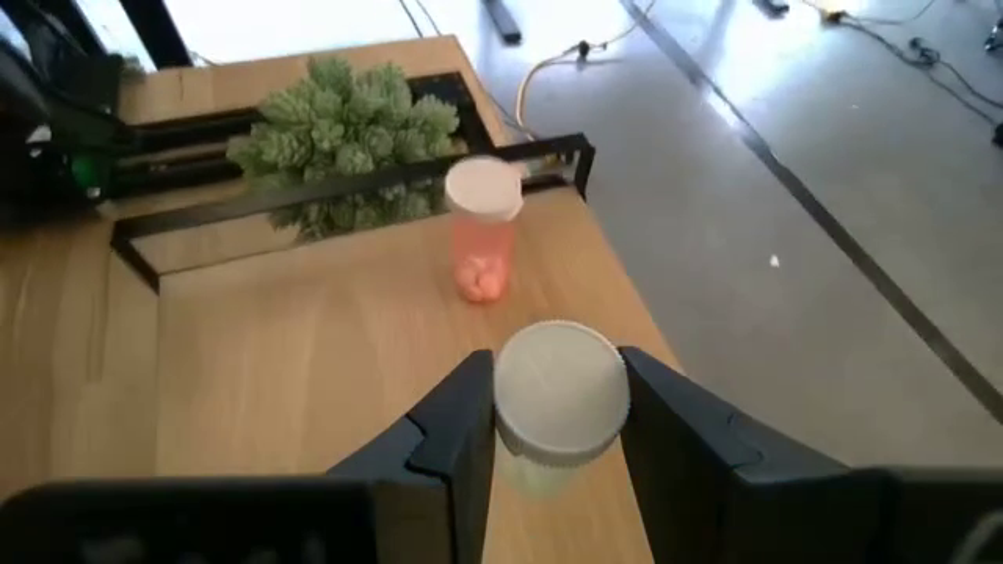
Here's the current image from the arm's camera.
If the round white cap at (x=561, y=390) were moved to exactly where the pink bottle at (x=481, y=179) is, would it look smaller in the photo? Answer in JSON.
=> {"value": "yes"}
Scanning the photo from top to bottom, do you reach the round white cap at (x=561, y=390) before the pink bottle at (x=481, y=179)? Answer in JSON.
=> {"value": "no"}
